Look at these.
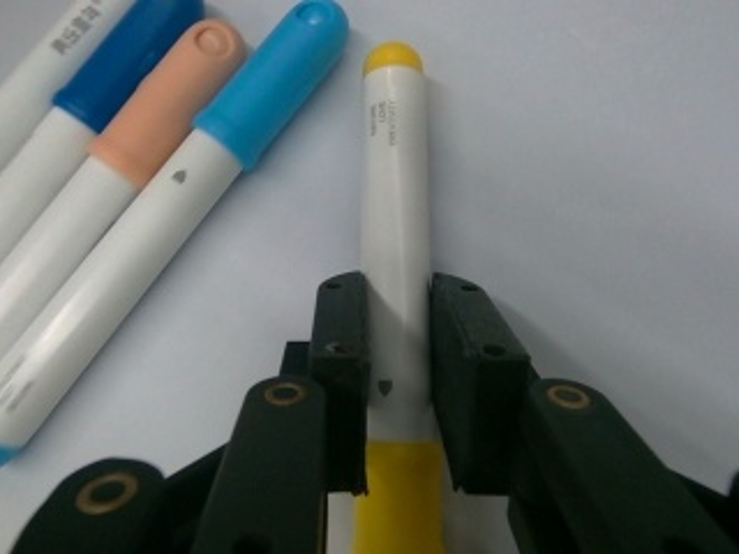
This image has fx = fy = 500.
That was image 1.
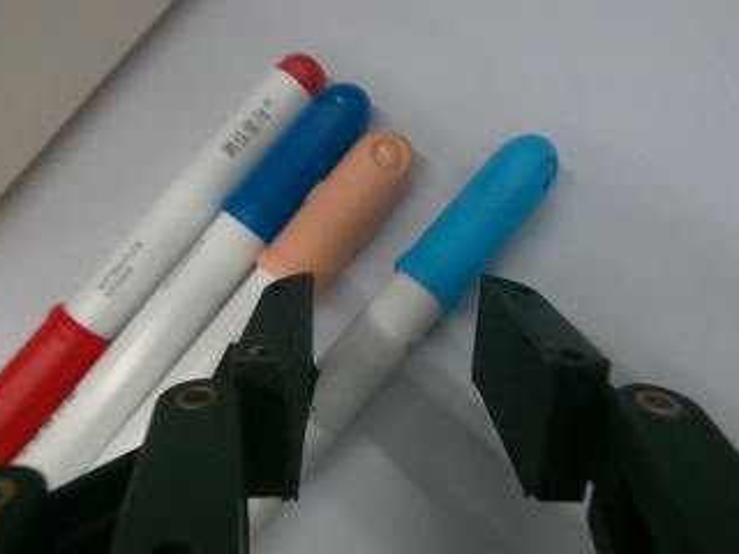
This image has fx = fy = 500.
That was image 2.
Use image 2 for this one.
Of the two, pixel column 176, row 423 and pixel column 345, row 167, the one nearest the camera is pixel column 176, row 423.
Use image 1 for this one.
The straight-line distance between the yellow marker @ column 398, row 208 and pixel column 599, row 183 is 6 centimeters.
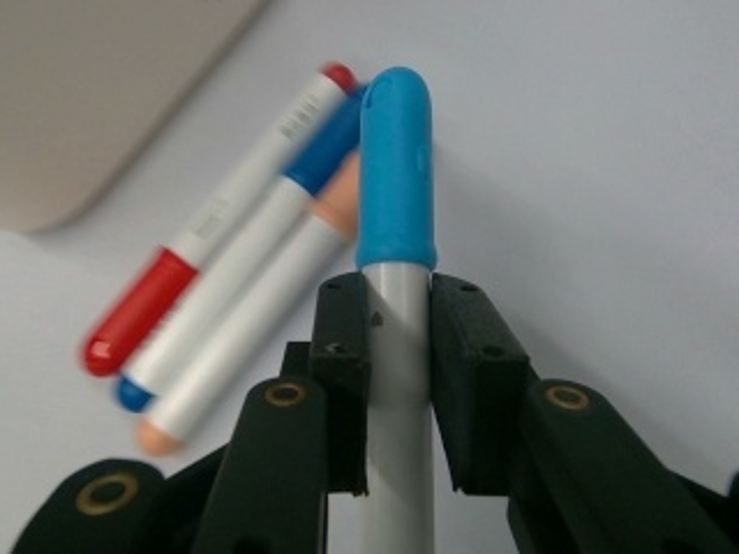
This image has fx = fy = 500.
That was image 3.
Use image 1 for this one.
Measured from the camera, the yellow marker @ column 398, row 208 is 10 centimeters away.
